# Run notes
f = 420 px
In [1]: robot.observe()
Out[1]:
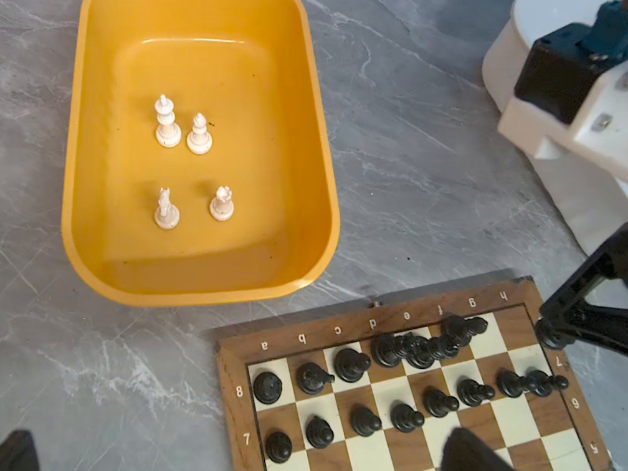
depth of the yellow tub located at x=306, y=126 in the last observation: 30.2 centimeters
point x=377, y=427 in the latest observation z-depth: 27.3 centimeters
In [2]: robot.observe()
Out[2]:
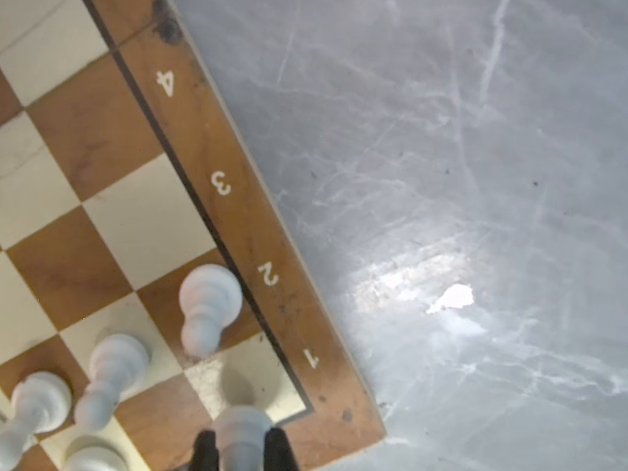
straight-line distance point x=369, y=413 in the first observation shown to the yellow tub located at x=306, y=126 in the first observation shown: 18.2 centimeters
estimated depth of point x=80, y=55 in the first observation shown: 25.3 centimeters
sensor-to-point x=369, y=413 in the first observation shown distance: 27.6 centimeters
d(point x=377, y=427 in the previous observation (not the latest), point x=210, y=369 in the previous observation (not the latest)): 11.0 centimeters
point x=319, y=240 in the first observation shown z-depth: 27.3 centimeters
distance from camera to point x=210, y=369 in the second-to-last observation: 27.6 centimeters
